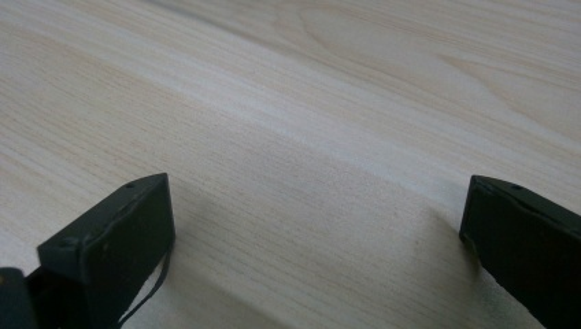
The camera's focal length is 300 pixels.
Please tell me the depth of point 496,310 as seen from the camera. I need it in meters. It's roughly 0.088 m from the lens.
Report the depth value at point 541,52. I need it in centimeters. Depth: 13.5 cm.
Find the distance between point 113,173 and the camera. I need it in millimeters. About 109 mm.
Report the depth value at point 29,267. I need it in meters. Approximately 0.090 m.
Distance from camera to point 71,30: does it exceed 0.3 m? No
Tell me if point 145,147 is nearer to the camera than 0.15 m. Yes
